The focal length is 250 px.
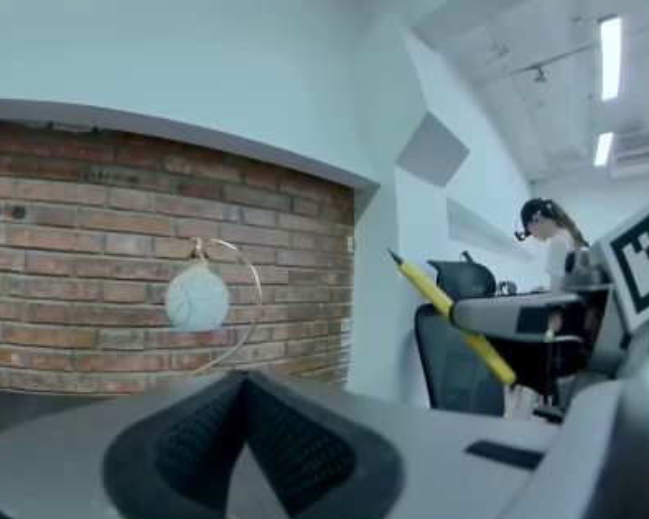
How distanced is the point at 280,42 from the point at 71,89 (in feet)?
2.091

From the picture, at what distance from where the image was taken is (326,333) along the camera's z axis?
0.887m

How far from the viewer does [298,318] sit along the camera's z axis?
805mm

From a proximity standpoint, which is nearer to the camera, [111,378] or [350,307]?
[111,378]

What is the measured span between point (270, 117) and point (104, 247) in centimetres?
54.3

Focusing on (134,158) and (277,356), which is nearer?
(134,158)

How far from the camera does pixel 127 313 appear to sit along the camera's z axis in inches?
18.02

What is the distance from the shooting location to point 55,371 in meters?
0.325

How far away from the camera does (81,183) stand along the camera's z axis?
15.10 inches

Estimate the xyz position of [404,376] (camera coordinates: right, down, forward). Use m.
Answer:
(0.292, 0.402, 0.853)

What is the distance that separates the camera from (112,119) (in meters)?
0.363

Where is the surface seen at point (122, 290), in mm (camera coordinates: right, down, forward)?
(-464, 80, 453)

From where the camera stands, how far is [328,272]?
89.7 cm

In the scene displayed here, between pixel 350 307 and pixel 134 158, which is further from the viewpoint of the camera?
pixel 350 307

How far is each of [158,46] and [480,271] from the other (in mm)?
1239

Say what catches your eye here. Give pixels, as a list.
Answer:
- knife [485, 350]

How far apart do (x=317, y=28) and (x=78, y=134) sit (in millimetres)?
917

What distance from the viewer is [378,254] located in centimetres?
91.2
